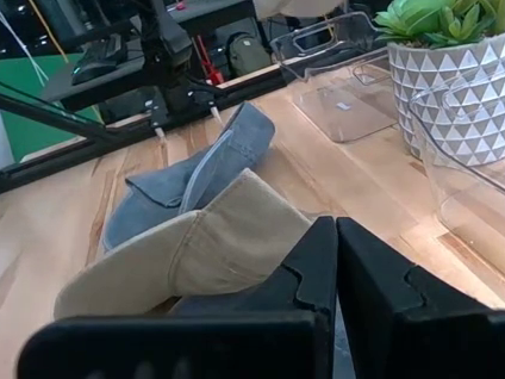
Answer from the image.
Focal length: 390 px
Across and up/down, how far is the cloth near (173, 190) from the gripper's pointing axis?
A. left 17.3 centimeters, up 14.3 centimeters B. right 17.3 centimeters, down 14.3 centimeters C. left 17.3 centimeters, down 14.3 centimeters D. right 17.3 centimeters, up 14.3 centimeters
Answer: C
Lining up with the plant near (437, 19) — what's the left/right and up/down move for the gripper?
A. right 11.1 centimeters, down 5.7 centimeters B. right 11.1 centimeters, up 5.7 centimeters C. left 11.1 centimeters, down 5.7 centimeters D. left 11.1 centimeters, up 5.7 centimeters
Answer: B
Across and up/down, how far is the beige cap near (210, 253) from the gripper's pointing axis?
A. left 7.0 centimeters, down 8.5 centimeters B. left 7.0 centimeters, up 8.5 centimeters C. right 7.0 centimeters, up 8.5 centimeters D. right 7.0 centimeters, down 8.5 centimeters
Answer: A
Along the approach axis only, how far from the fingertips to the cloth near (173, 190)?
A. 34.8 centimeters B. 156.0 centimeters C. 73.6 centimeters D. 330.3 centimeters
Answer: A
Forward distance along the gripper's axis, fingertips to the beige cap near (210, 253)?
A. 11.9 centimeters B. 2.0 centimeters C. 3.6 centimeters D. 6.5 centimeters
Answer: A
